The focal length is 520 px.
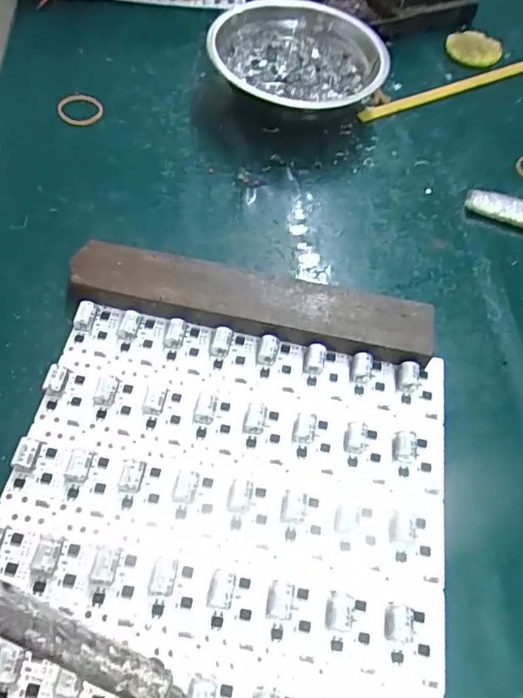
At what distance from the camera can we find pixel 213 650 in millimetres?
214

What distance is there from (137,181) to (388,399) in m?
0.213

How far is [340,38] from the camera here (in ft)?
1.273

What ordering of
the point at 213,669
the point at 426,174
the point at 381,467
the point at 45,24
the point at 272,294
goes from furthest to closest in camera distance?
the point at 45,24 > the point at 426,174 > the point at 272,294 > the point at 381,467 > the point at 213,669

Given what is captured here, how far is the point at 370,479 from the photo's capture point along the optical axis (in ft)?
0.834

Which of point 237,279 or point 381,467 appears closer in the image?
point 381,467

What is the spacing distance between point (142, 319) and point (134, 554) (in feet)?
0.393

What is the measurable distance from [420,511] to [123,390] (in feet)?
0.517

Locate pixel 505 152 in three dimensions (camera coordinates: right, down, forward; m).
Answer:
(0.177, -0.142, 0.378)

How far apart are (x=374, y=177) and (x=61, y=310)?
0.727ft

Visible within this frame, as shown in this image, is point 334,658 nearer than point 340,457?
Yes

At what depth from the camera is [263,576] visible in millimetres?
229

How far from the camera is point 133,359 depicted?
27.7 cm

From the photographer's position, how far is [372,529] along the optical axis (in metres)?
0.242

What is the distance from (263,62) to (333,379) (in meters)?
0.255

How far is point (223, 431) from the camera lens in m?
0.261

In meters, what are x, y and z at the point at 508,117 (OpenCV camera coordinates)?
(0.186, -0.174, 0.394)

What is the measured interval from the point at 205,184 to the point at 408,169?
0.142 meters

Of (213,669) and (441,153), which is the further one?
(441,153)

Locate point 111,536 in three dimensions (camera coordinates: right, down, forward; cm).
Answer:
(-6.7, 8.4, 23.4)

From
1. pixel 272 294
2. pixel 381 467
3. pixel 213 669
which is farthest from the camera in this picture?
pixel 272 294

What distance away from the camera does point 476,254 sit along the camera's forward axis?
33.1 centimetres

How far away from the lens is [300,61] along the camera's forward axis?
39.8 centimetres
